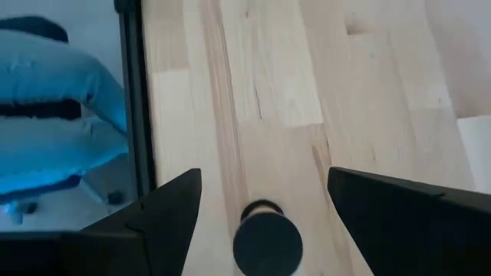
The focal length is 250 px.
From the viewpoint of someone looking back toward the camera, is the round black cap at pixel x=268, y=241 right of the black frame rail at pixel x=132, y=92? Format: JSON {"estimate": "no"}
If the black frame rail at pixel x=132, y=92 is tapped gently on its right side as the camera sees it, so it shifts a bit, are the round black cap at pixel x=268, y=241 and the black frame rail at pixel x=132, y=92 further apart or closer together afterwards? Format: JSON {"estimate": "further apart"}
